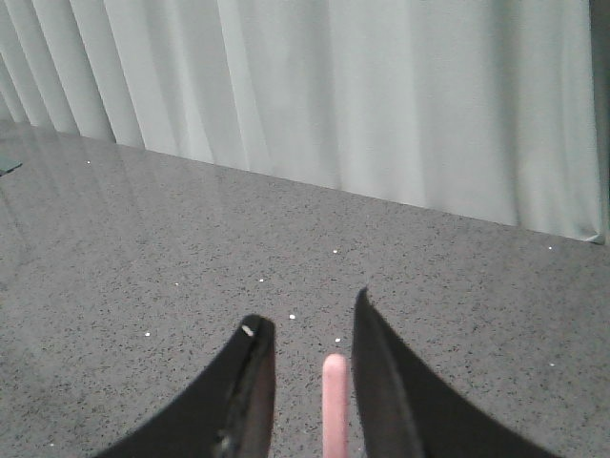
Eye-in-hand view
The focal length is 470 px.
The distance between the lens and pixel column 336, row 216 is 63.8 centimeters.
Looking through the camera, pixel column 566, row 165 is about 50.4 centimeters away.
From the lens, pixel column 545, row 374 is about 37.8 centimeters away.
The range offset of pixel column 473, row 170 beyond pixel column 261, row 444 is 46.9 centimeters.
Pixel column 118, row 43 lies at roughly 86.8 centimeters from the camera.
The z-distance from the camera to pixel column 132, row 64 is 87.7 centimeters.
